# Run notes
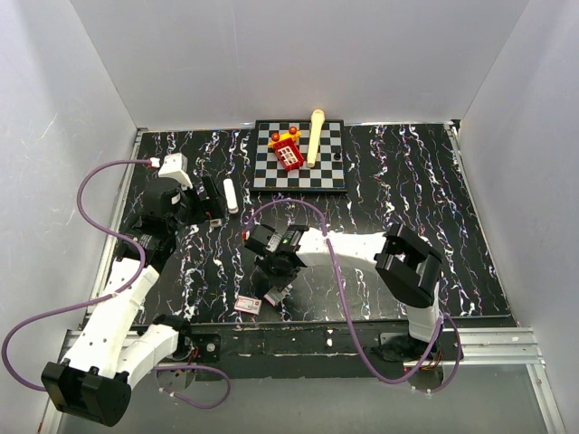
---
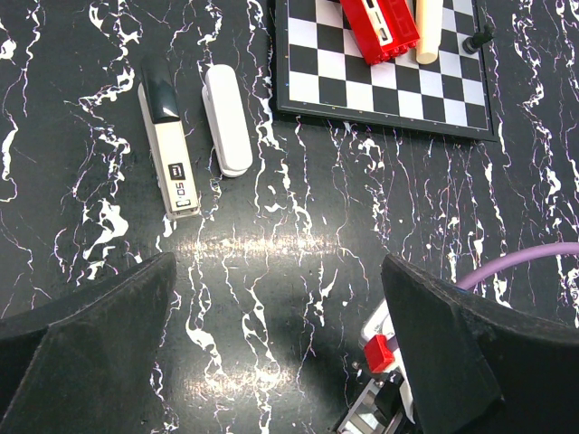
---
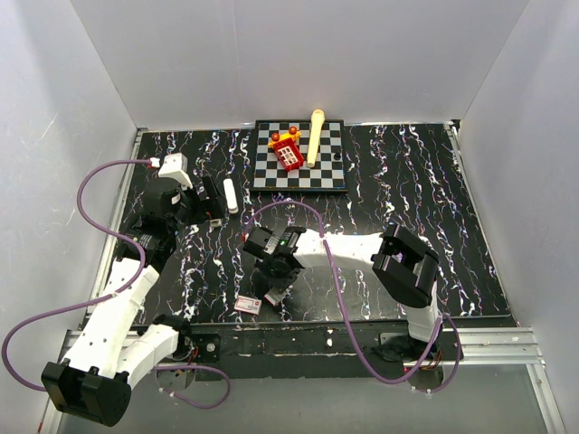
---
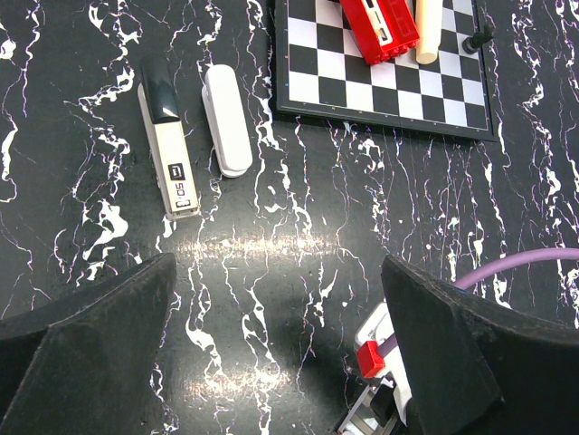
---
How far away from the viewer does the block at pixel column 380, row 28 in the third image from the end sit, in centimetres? The camera is 44.6 centimetres from the block at pixel column 380, row 28 in the third image from the end.
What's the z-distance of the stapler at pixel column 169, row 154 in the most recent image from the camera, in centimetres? About 32.2 centimetres.
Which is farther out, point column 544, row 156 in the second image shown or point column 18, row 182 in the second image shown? Point column 544, row 156 in the second image shown, it's more distant.
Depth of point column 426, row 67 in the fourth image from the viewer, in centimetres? I'd estimate 46.5 centimetres.
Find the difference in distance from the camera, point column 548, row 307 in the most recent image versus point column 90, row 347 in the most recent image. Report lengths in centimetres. Depth difference is 40.0 centimetres.
